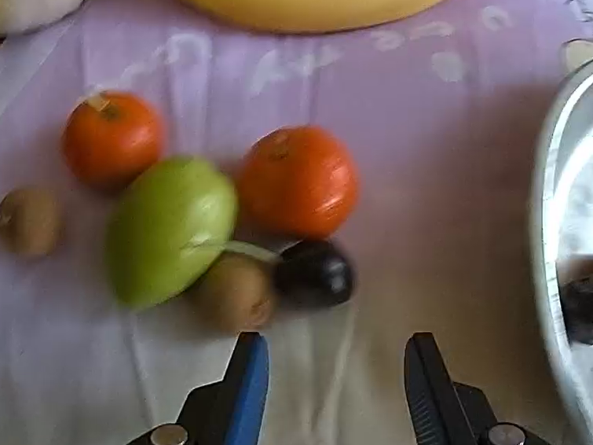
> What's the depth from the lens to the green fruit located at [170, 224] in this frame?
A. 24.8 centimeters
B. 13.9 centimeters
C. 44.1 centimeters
B. 13.9 centimeters
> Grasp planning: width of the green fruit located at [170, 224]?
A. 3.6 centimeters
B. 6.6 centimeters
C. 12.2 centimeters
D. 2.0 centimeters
A. 3.6 centimeters
